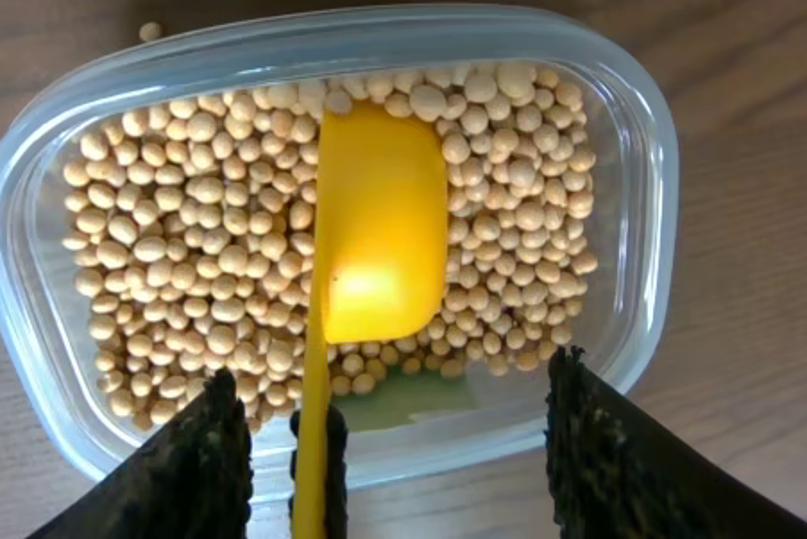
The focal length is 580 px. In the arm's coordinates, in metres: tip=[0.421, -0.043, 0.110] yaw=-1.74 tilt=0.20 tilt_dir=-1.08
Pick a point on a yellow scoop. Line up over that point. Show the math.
Yellow scoop: pixel (382, 181)
Spot straight below the gripper: (349, 301)
Gap right in the picture ≈ 0.008 m
Gap up in the picture ≈ 0.028 m
Picture right, in the arm's axes = (cos(yaw), sin(yaw)) = (cos(-1.74), sin(-1.74)) = (-0.168, -0.986)
Picture up, in the arm's axes = (-sin(yaw), cos(yaw)) = (0.986, -0.168)
Move = gap right × picture right + gap up × picture up = 0.008 × (-0.168, -0.986) + 0.028 × (0.986, -0.168) = (0.026, -0.013) m
Goal = tip + move = (0.421, -0.043) + (0.026, -0.013) = (0.447, -0.056) m
Distance to move = √(0.026² + (-0.013)²) = 0.029 m
Lined up before moving (within 0.02 m)? 0.029 ≥ 0.02, so no
